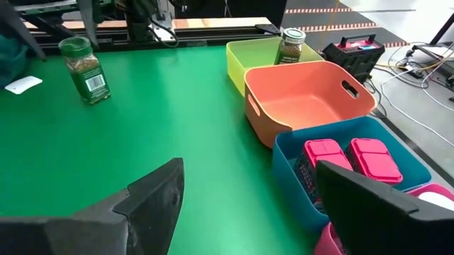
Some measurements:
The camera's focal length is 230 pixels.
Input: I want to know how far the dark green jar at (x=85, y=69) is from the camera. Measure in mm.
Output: 378
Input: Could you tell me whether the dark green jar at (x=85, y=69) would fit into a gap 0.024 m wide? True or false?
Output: false
